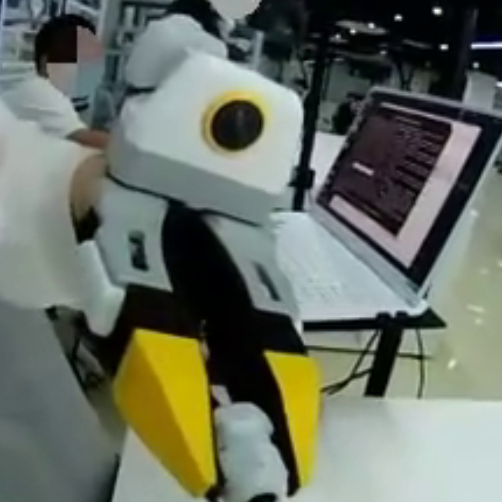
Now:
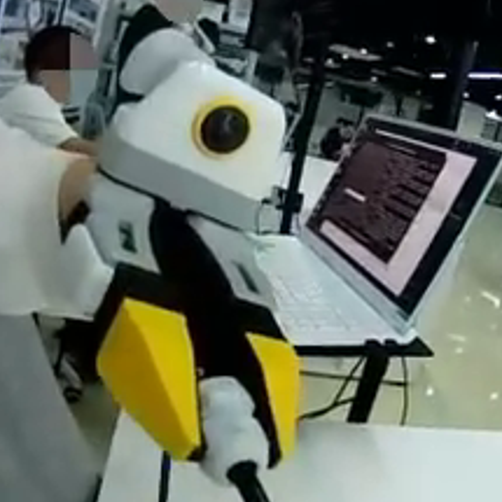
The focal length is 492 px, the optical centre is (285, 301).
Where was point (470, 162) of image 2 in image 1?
[475, 132]
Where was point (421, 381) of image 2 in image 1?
[441, 354]
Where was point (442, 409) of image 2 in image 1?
[462, 382]
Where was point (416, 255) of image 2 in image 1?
[424, 226]
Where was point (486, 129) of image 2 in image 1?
[498, 99]
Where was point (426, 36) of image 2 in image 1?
[432, 8]
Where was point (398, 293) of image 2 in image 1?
[407, 264]
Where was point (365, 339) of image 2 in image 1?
[376, 312]
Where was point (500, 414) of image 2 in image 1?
out of view
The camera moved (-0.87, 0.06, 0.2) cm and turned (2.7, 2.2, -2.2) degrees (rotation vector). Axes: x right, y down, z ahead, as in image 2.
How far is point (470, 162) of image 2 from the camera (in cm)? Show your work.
In image 1: (475, 132)
Lens distortion: too large to triangulate
Estimated depth: about 52.7 cm
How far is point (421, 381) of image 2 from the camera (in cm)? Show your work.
In image 1: (441, 354)
Lens distortion: too large to triangulate
Estimated depth: about 245.1 cm
